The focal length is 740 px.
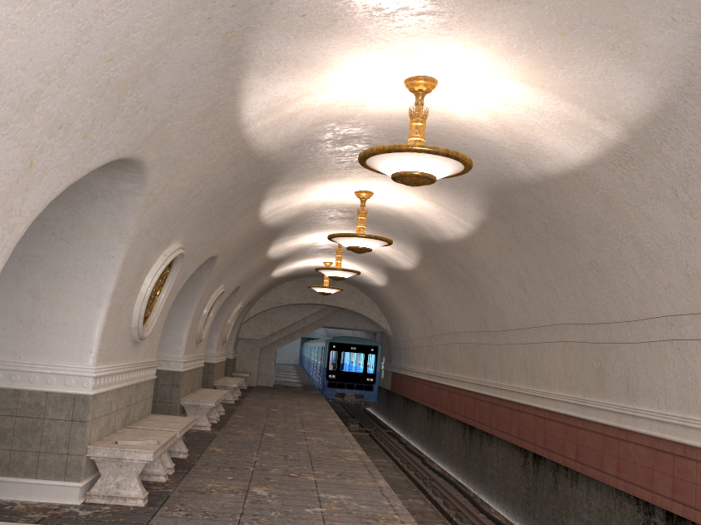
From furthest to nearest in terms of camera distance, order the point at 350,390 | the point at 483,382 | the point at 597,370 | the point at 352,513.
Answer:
the point at 350,390 > the point at 483,382 > the point at 597,370 > the point at 352,513

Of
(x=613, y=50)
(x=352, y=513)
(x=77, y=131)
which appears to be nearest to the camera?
(x=77, y=131)

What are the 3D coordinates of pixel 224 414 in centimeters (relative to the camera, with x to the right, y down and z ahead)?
(-268, 323, 1560)

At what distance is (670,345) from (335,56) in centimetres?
434

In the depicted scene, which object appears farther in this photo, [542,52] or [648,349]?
[648,349]

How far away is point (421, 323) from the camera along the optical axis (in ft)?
64.7

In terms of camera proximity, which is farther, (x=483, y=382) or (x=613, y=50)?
(x=483, y=382)

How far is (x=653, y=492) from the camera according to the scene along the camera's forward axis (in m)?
7.60

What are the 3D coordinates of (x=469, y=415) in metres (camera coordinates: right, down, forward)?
(2.43, 3.11, 15.08)

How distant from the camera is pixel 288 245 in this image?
53.2 ft

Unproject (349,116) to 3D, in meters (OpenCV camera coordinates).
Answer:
(-0.01, -1.49, 7.53)

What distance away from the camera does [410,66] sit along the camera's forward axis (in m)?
6.25

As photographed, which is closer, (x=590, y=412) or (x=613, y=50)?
(x=613, y=50)

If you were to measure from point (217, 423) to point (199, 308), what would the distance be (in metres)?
2.36

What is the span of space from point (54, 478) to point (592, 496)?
6331mm

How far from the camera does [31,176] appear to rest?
4.01 metres

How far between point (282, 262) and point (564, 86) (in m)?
13.5

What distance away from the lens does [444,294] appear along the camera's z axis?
15.8 meters

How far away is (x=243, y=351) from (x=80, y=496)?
66.2 feet

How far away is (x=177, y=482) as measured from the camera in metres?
7.99

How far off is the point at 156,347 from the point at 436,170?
206 inches

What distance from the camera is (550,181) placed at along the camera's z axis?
786 centimetres

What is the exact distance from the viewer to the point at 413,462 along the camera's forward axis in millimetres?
17366
